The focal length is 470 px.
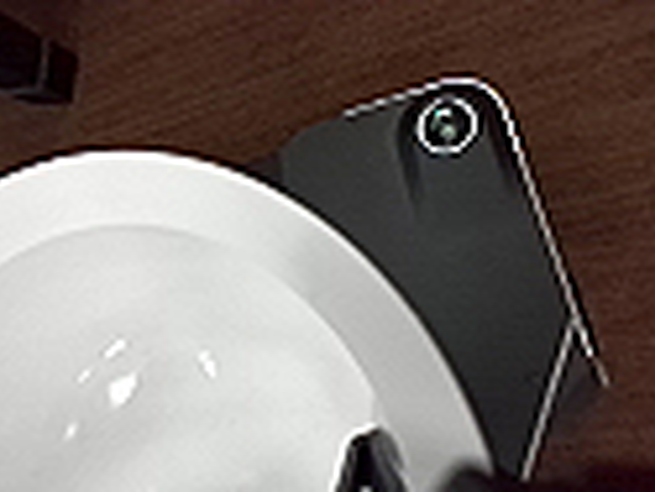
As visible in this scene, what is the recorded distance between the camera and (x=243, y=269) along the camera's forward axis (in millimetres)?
145

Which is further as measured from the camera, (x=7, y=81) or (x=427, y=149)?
(x=7, y=81)

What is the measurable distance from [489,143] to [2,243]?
1.249 ft

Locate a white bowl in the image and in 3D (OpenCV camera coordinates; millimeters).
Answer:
(144, 342), at (-62, 33, 160)

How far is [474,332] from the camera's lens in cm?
39.3

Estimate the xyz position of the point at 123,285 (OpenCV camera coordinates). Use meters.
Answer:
(-0.066, 0.013, 0.155)

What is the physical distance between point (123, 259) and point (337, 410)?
83 millimetres

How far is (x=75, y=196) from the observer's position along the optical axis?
5.61 inches

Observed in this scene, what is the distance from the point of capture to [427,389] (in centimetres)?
12.3

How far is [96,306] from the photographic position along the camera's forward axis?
0.516 ft

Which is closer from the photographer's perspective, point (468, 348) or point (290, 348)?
point (290, 348)

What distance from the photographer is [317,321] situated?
14.4 cm

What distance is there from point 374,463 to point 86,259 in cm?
10.7

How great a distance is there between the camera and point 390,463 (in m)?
0.110

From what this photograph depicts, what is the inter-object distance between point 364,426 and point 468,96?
0.373 metres

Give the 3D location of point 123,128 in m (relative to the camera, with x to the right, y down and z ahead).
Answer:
(-0.362, -0.210, 0.845)

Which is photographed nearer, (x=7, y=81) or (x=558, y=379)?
(x=558, y=379)

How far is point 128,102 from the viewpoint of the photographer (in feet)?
2.792
